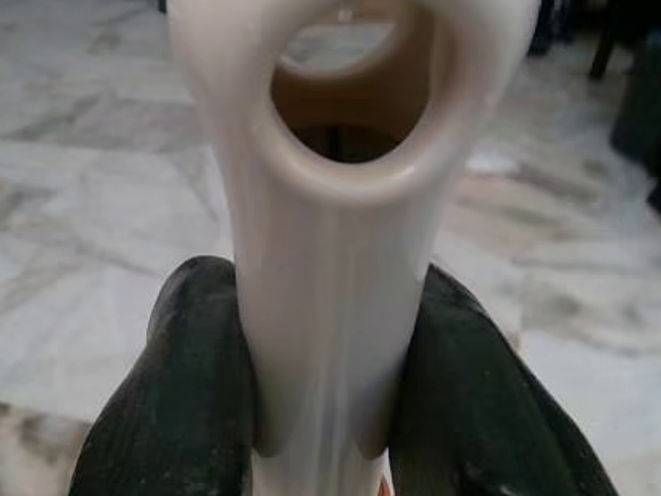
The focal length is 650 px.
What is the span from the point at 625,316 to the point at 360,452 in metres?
1.320

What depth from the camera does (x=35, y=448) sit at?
0.909 metres

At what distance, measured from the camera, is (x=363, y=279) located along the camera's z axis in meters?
0.065

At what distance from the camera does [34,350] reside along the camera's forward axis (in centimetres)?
105.1

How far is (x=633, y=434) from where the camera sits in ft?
3.485

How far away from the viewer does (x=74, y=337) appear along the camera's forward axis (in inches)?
42.64

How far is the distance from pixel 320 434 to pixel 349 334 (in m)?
0.018

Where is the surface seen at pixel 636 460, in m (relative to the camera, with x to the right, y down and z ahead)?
(0.458, 0.320, 1.024)

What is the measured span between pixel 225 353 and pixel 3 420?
1023mm

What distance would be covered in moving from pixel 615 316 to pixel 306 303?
1.334m

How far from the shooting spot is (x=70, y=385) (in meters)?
1.003

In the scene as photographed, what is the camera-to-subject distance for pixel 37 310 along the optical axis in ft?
3.679

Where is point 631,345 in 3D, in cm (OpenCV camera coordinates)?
(53.7, 17.5, 122.3)

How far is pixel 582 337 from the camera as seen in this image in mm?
1227

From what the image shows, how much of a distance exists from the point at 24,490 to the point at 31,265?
1.604 ft

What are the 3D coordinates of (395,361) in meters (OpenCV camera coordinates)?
(0.008, 0.013, 0.078)

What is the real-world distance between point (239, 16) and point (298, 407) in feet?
0.149

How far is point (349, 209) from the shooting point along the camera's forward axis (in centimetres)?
6.1
